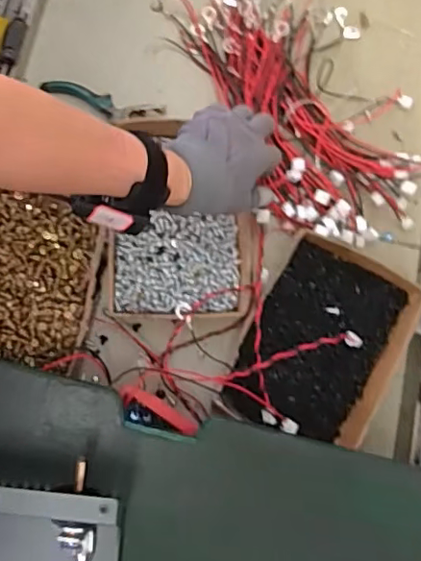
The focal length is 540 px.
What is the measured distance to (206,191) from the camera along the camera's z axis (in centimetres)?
47.5

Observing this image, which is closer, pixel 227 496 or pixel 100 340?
pixel 227 496

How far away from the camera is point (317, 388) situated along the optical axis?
2.032ft

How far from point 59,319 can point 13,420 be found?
10.8 cm

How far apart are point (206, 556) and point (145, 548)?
56 millimetres

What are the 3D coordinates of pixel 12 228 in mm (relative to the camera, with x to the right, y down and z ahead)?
(-219, -57, 575)

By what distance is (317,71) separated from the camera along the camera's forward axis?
646 millimetres

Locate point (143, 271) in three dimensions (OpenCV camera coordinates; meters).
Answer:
(-0.076, -0.012, 0.603)

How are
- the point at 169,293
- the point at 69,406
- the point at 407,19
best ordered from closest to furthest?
the point at 69,406 < the point at 169,293 < the point at 407,19

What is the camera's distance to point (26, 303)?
569 mm

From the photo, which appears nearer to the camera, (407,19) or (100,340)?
(100,340)

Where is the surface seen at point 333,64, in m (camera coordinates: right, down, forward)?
(0.147, -0.260, 0.641)

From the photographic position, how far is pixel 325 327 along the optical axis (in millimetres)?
625

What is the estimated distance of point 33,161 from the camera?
1.140 ft

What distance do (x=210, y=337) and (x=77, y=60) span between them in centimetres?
37.6

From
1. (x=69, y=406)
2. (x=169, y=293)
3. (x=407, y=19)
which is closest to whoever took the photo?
(x=69, y=406)

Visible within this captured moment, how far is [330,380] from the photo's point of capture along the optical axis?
2.031 feet

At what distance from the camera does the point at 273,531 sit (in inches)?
21.40

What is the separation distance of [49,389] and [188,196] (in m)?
0.23

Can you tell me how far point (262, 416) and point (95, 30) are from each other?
49.6 centimetres

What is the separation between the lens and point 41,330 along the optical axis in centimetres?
56.6

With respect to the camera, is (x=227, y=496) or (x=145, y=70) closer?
(x=227, y=496)

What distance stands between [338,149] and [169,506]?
1.367 ft
